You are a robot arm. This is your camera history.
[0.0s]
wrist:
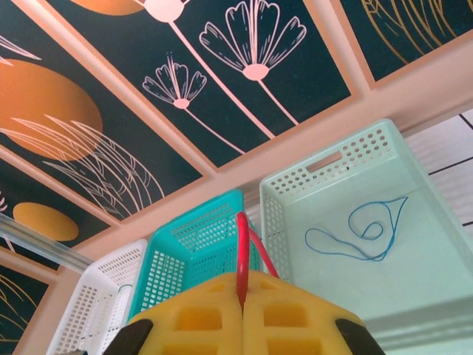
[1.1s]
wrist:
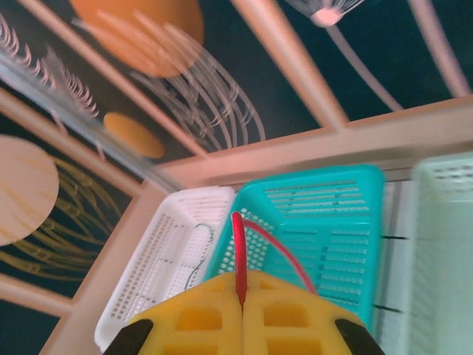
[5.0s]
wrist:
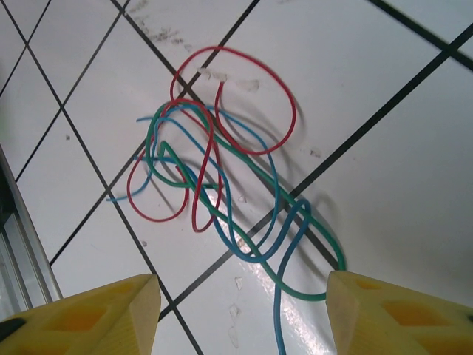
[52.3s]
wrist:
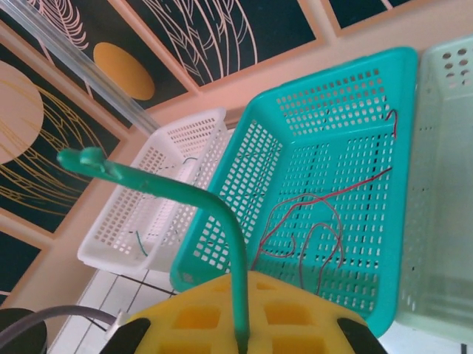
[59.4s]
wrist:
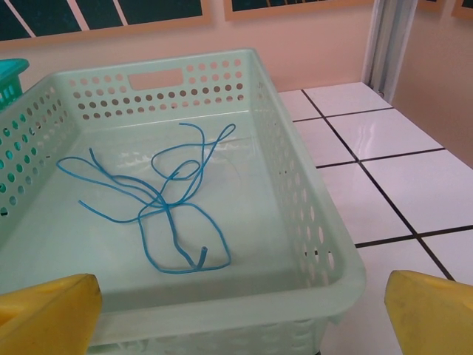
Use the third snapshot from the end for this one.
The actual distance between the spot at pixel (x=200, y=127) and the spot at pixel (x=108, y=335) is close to 140 millimetres.
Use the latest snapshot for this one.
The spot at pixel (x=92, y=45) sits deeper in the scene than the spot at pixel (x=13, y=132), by 139 millimetres.
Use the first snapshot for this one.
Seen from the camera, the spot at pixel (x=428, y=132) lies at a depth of 505 millimetres.
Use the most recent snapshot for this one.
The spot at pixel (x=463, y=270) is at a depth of 193 millimetres.
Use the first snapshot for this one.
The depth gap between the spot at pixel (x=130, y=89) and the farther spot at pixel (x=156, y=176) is 151 millimetres.
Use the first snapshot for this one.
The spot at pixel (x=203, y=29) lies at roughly 451 millimetres from the camera.
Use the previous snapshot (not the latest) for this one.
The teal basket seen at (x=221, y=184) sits 434 millimetres from the camera.
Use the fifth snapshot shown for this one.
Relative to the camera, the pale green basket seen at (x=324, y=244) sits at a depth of 137 millimetres.
